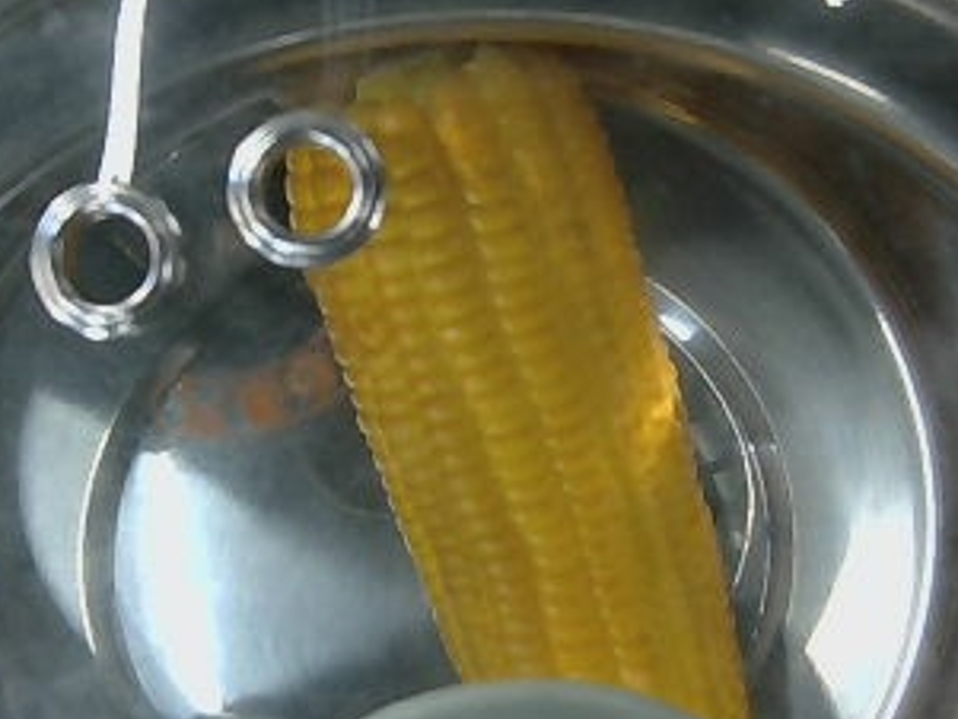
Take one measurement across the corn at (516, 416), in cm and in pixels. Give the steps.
Real size: about 4.8 cm
Edges: (378, 457), (672, 372)
Apparent size = sqrt((672 - 378)^2 + (457 - 372)^2) = 306 px
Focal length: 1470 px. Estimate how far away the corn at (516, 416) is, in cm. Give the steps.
Distance = focal length * real size / apparent size = 1470 * 4.8 / 306 = 23.1 cm
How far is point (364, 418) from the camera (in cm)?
23.6
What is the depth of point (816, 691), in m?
0.276
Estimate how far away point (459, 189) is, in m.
0.212
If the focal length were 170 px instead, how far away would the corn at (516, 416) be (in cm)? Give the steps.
Distance = focal length * real size / apparent size = 170 * 4.8 / 306 = 2.7 cm
